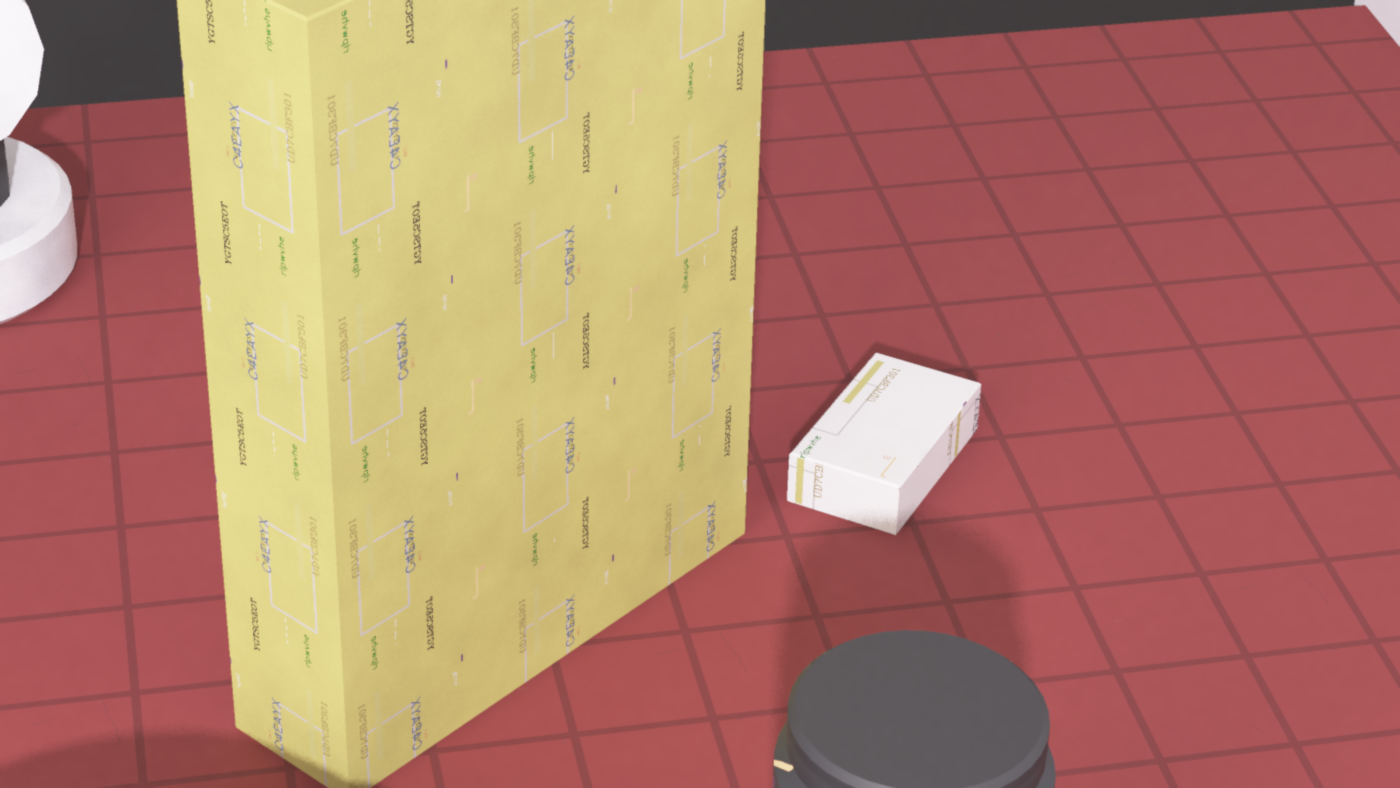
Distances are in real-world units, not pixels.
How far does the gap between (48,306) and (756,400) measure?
0.289m

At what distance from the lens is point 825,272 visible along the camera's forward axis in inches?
50.23

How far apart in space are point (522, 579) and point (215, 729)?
0.374ft

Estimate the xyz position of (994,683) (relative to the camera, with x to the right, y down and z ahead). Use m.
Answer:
(0.081, 0.080, 0.851)

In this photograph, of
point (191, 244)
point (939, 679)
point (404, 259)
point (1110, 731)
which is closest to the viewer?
point (939, 679)

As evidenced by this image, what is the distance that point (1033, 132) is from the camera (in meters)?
1.377

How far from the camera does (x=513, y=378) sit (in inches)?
38.56

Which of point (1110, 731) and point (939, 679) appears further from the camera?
point (1110, 731)

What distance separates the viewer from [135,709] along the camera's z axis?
1.038 metres

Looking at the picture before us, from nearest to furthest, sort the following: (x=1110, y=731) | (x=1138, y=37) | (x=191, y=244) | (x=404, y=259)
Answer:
1. (x=404, y=259)
2. (x=1110, y=731)
3. (x=191, y=244)
4. (x=1138, y=37)

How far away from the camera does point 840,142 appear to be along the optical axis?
4.480ft

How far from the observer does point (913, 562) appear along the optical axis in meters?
1.115

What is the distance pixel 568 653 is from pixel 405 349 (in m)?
0.176

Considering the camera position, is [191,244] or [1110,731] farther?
[191,244]

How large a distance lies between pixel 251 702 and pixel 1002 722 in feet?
0.955

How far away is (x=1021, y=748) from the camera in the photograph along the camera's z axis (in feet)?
2.720

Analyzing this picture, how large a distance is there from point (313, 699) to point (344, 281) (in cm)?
16.1

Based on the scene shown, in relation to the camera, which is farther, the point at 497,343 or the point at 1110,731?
the point at 1110,731

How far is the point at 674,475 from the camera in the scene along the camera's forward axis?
3.524 ft

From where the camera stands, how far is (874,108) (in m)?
1.392

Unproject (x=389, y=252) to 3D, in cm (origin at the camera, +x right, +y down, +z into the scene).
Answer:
(-9.1, -4.1, 90.8)

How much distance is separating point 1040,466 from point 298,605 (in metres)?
0.322

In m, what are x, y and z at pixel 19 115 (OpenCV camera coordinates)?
(-0.261, -0.107, 1.189)
